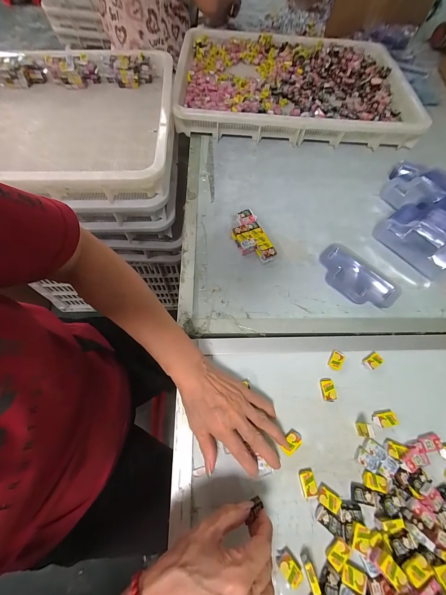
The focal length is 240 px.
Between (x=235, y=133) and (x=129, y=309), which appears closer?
(x=129, y=309)

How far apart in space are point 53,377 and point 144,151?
508 mm

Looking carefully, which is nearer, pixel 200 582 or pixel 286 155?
pixel 200 582

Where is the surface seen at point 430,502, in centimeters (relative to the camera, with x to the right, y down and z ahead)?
(24.6, 24.3, 28.3)

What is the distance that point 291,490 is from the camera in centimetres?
29.7

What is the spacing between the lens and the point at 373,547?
0.271 metres

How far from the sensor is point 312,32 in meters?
0.883

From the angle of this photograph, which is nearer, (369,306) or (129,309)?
(129,309)

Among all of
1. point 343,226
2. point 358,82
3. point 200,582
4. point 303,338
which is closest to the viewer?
point 200,582

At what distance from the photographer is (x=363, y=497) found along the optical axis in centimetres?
29.1

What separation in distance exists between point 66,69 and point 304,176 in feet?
2.110

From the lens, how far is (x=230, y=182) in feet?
1.793

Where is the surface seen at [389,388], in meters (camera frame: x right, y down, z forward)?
(0.248, 0.136, 0.355)

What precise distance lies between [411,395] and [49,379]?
46.6cm

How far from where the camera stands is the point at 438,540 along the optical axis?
0.881 ft

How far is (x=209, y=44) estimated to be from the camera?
2.440 ft

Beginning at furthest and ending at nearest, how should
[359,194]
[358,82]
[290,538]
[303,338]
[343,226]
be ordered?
1. [358,82]
2. [359,194]
3. [343,226]
4. [303,338]
5. [290,538]

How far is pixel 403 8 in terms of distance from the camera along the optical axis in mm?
835

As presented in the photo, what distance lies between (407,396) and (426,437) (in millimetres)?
52

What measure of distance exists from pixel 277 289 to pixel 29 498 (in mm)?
391

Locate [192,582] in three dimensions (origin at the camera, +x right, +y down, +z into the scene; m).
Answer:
(-0.024, 0.229, 0.192)

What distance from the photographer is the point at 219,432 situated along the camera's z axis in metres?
0.283

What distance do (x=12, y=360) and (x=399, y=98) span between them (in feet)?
3.320
